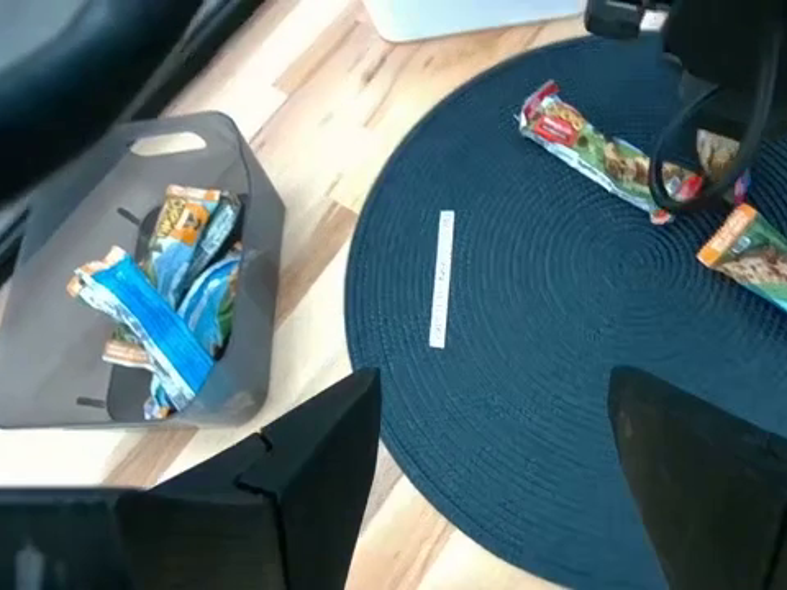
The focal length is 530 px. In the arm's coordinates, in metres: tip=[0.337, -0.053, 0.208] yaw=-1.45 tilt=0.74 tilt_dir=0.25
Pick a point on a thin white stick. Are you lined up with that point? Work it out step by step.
Thin white stick: pixel (441, 281)
Where the gripper would land, going straight down: (514, 471)
Offset right in the image ≈ -0.042 m
Offset up in the image ≈ 0.123 m
Image right, in the arm's axes = (cos(yaw), sin(yaw)) = (cos(-1.45), sin(-1.45)) = (0.121, -0.993)
Image up, in the arm's axes = (-sin(yaw), cos(yaw)) = (0.993, 0.121)
Move = offset right · image right + offset up · image up = -0.042 · (0.121, -0.993) + 0.123 · (0.993, 0.121) = (0.117, 0.057) m
New position = tip + move = (0.337, -0.053) + (0.117, 0.057) = (0.454, 0.004) m
Length of the move = √(0.117² + 0.057²) = 0.130 m
Lined up (within 0.02 m)? 0.130 ≥ 0.02, so no
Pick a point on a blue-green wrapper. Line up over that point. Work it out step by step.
Blue-green wrapper: pixel (602, 151)
Where the gripper would land, going straight down: (514, 471)
Offset right in the image ≈ 0.069 m
Offset up in the image ≈ 0.200 m
Image right, in the arm's axes = (cos(yaw), sin(yaw)) = (cos(-1.45), sin(-1.45)) = (0.121, -0.993)
Image up, in the arm's axes = (-sin(yaw), cos(yaw)) = (0.993, 0.121)
Move = offset right · image right + offset up · image up = 0.069 · (0.121, -0.993) + 0.200 · (0.993, 0.121) = (0.207, -0.044) m
New position = tip + move = (0.337, -0.053) + (0.207, -0.044) = (0.544, -0.097) m
Length of the move = √(0.207² + (-0.044)²) = 0.212 m
Lined up already (within 0.02 m)? 0.212 ≥ 0.02, so no
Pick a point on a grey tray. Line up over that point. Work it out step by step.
Grey tray: pixel (20, 312)
Where the gripper would land, going straight down: (514, 471)
Offset right in the image ≈ -0.290 m
Offset up in the image ≈ 0.091 m
Image right, in the arm's axes = (cos(yaw), sin(yaw)) = (cos(-1.45), sin(-1.45)) = (0.121, -0.993)
Image up, in the arm's axes = (-sin(yaw), cos(yaw)) = (0.993, 0.121)
Move = offset right · image right + offset up · image up = -0.290 · (0.121, -0.993) + 0.091 · (0.993, 0.121) = (0.055, 0.299) m
New position = tip + move = (0.337, -0.053) + (0.055, 0.299) = (0.392, 0.246) m
Length of the move = √(0.055² + 0.299²) = 0.304 m
Lined up already (within 0.02 m)? 0.304 ≥ 0.02, so no
